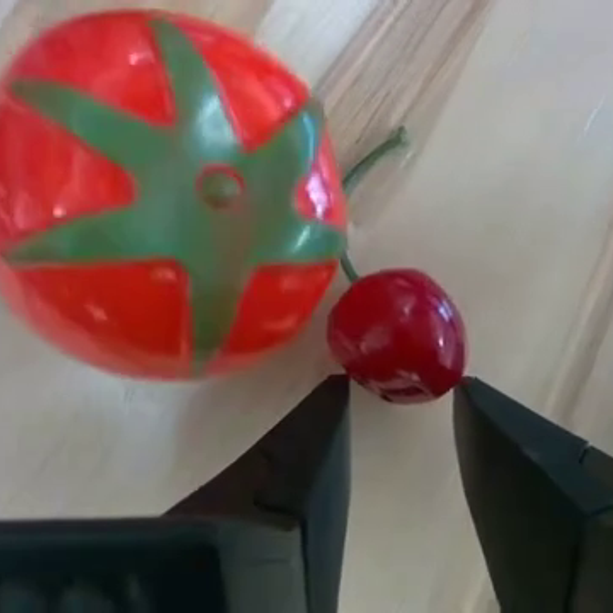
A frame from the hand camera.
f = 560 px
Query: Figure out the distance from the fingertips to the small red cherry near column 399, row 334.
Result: approximately 15 mm
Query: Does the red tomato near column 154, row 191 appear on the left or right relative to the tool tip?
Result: left
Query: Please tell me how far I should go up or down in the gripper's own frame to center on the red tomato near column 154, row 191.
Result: up 43 mm
